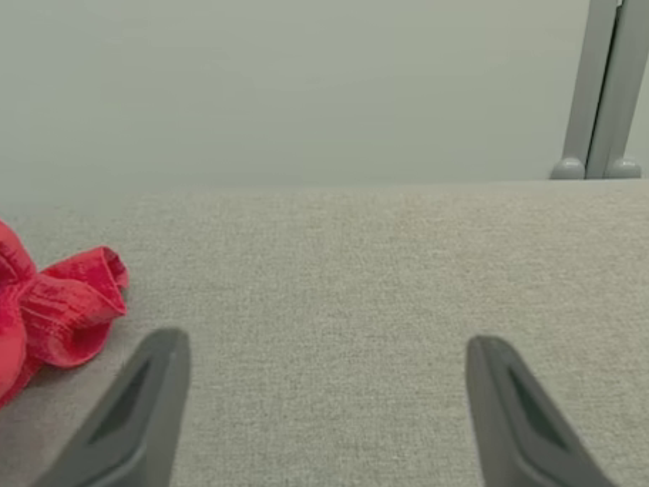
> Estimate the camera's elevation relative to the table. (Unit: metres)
0.207
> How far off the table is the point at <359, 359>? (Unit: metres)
0.000
